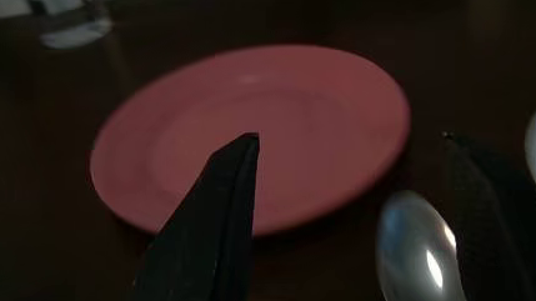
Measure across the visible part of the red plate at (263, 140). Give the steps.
True size ≈ 19.8 cm
Endpoints: (96, 140), (405, 140)
Apparent size = 405 − 96 = 309 px
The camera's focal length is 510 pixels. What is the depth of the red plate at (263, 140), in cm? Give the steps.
Depth = focal length × true size ÷ apparent size = 510 × 19.8 ÷ 309 = 32.7 cm
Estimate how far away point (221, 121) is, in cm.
36.3
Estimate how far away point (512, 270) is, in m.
0.071
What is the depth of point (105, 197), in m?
0.280
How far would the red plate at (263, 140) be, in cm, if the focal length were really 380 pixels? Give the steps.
Depth = focal length × true size ÷ apparent size = 380 × 19.8 ÷ 309 = 24.3 cm
